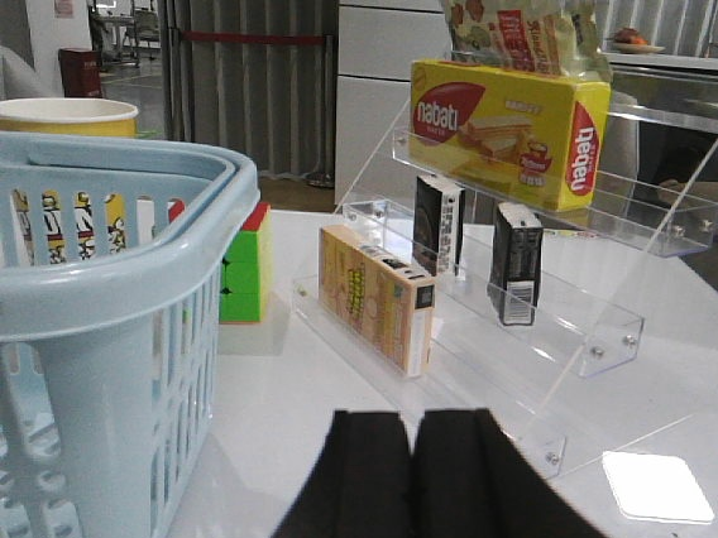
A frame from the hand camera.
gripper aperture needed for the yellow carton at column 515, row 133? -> 92 millimetres
